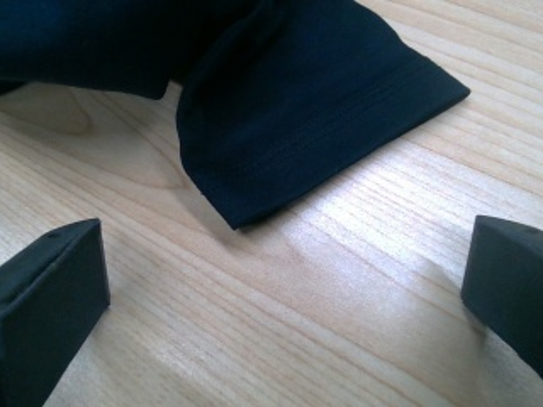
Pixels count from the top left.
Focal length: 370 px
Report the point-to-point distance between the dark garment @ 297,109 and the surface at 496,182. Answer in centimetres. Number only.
6.6
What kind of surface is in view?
It is a light, wood-grained surface, like a tabletop.
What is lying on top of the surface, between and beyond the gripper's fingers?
A piece of dark fabric with a stitched hem is lying on the surface.
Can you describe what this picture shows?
A dark, hemmed piece of cloth, likely part of a garment, lies on a pale wood-grain surface, with two dark gripper fingers at the left and right edges.
